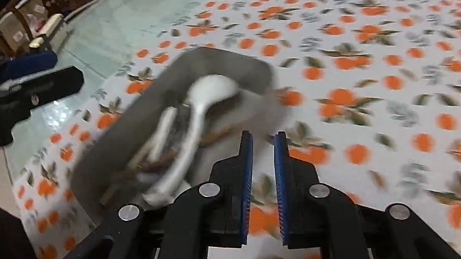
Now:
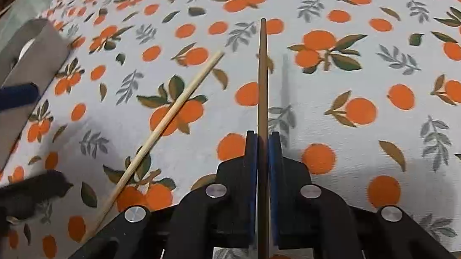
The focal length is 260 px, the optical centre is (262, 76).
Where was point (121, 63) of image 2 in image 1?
[388, 147]
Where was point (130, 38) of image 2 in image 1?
[383, 115]
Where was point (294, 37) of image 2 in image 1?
out of view
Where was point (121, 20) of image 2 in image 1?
[353, 85]
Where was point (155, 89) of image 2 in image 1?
[442, 183]
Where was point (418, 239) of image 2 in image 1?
on the gripper
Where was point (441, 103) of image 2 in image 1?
out of view
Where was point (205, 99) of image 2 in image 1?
out of view
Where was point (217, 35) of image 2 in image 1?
out of view
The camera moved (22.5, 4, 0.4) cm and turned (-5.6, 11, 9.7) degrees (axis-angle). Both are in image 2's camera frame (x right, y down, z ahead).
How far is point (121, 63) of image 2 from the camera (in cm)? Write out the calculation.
Match in image 1: (388, 147)
Lens distortion: too large to triangulate
Depth ≈ 23.7 cm
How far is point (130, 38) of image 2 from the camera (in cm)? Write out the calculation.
Match in image 1: (383, 115)
Lens distortion: too large to triangulate
Depth ≈ 26.1 cm
